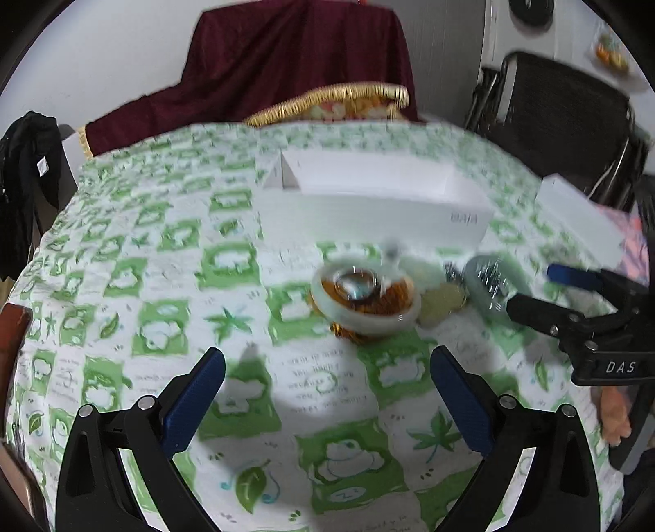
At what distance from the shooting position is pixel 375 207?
17.4 cm

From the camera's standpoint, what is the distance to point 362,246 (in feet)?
0.647

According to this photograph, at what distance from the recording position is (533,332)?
0.142m

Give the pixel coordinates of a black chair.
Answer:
(565, 123)

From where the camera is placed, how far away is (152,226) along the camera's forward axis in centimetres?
20.6

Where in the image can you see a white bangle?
(364, 323)

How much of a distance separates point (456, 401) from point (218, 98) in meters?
0.531

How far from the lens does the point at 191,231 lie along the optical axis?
0.656ft

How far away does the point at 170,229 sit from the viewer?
0.663 ft

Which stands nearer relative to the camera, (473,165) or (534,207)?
(534,207)

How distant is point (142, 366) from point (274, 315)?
9.3cm

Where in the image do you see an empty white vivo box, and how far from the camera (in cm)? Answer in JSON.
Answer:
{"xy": [385, 205], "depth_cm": 17.1}

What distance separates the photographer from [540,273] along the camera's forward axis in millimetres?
187

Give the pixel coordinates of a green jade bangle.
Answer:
(483,295)

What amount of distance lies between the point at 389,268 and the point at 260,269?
94 millimetres

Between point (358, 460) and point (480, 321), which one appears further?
point (480, 321)

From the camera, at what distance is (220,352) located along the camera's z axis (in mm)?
103

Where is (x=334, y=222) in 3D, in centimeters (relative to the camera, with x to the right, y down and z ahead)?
(0.4, -4.2, 18.5)

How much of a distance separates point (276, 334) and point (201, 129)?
0.447 meters

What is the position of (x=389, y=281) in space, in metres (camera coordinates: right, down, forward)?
(0.040, 0.002, 0.163)

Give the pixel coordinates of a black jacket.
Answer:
(25, 184)

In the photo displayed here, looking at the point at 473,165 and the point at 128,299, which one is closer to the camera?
the point at 128,299
